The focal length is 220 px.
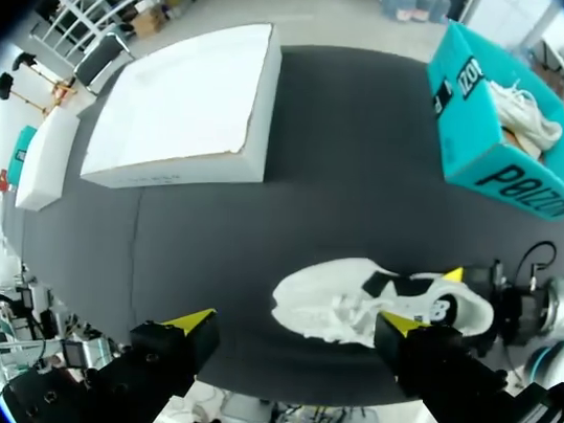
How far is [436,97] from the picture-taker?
303 mm

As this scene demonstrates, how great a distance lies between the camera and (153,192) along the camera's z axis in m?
0.37

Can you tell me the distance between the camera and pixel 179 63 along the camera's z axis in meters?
0.41

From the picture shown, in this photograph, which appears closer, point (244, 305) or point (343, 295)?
point (343, 295)

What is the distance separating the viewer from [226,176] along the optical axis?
0.32 metres

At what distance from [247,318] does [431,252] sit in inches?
12.05

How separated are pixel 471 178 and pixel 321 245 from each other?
266 mm

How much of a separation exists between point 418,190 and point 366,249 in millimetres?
130

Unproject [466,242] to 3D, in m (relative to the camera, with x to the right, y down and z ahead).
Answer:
(0.307, 0.045, 0.273)

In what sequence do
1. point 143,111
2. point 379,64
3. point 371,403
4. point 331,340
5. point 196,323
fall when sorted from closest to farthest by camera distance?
1. point 196,323
2. point 331,340
3. point 371,403
4. point 379,64
5. point 143,111

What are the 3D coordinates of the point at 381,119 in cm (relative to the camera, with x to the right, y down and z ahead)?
(16.7, -16.2, 33.1)

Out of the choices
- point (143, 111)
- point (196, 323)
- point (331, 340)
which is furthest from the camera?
point (143, 111)

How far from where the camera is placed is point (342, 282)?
0.25 metres

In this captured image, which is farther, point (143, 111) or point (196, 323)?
point (143, 111)

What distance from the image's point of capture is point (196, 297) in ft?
1.07

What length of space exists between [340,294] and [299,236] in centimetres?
10.9

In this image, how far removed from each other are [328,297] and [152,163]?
0.30 m

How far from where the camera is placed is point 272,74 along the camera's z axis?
0.32m

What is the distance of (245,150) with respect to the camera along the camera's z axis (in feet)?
0.81

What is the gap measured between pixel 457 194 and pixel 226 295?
16.57 inches

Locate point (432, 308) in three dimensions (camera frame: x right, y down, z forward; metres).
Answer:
(0.208, 0.131, 0.232)

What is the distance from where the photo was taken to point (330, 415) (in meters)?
0.74
